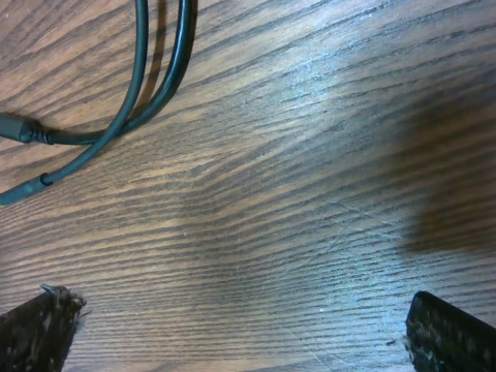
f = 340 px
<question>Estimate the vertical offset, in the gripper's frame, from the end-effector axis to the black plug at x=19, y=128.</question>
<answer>0.031 meters up.</answer>
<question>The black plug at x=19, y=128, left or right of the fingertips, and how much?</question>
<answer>0.105 meters left.</answer>
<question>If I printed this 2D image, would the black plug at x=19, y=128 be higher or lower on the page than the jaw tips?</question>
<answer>Higher.</answer>
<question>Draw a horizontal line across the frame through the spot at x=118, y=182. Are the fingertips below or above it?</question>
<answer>Below.</answer>
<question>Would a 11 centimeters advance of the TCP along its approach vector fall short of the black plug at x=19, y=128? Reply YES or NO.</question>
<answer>NO.</answer>
